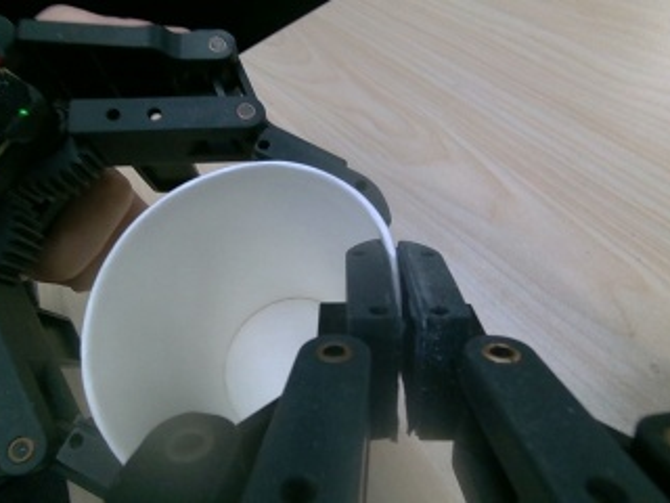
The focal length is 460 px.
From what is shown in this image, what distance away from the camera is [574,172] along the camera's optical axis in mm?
233

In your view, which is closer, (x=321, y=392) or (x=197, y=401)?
(x=321, y=392)

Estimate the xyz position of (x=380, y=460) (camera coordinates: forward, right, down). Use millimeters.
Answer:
(180, 18, 83)

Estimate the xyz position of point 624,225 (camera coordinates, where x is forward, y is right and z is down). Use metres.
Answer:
(0.208, 0.136, -0.012)

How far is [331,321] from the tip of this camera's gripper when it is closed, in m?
0.034

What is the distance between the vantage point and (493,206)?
0.773 ft

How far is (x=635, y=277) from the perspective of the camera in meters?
0.193

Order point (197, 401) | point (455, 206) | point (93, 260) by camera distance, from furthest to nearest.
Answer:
point (455, 206)
point (93, 260)
point (197, 401)

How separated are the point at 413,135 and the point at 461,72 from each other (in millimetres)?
66

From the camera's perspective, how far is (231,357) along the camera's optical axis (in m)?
0.143

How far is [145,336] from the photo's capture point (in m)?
0.097

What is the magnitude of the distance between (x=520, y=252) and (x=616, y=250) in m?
0.041

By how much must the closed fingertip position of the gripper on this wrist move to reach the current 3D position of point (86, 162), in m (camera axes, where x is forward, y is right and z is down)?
(0.008, -0.077, -0.030)

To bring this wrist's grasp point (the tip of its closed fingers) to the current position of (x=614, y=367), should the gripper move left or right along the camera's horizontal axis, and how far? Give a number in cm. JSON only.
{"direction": "right", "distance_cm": 9.8}

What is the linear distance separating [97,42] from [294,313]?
9.7 centimetres

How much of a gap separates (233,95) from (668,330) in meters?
0.186

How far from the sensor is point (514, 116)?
0.269m

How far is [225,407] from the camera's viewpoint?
0.429 ft

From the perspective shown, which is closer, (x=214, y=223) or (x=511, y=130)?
(x=214, y=223)

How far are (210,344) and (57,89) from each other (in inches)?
3.22

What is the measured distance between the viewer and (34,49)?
4.56 inches

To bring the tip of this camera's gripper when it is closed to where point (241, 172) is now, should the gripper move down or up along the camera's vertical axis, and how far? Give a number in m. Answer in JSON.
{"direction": "up", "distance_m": 0.023}

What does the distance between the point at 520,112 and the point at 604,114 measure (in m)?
0.045

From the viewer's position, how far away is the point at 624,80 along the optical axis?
0.852ft

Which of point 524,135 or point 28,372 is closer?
point 28,372

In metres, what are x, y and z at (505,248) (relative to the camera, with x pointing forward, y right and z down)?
(0.219, 0.083, -0.002)

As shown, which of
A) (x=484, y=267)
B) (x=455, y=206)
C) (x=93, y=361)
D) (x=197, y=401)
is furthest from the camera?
(x=455, y=206)
